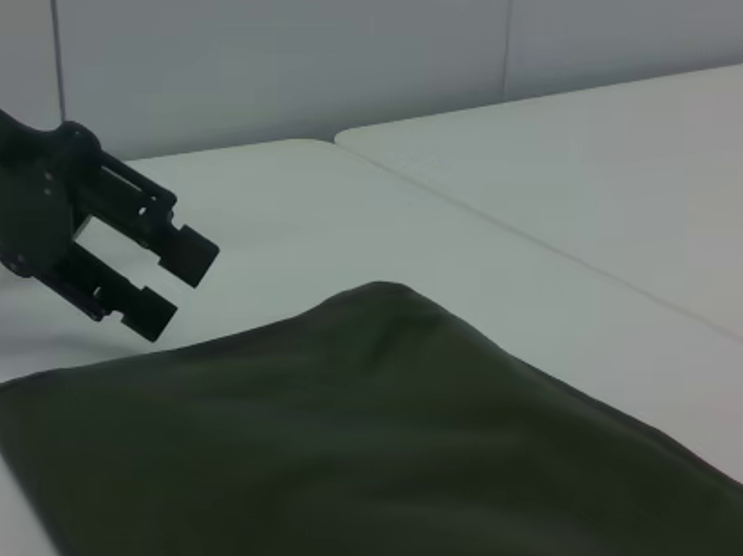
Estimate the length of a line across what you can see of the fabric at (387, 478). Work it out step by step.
Real size ≈ 25.7 cm
Edge pixels: (18, 478), (724, 478)
Size in the image = 724 - 18 = 706 px
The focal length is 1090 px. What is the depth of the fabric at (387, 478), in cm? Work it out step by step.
Depth = focal length × real size / size in the image = 1090 × 25.7 / 706 = 39.7 cm
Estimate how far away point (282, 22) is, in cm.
83.8
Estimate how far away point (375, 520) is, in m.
0.375
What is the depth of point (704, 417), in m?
0.449
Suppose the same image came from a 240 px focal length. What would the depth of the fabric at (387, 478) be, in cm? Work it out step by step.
Depth = focal length × real size / size in the image = 240 × 25.7 / 706 = 8.7 cm
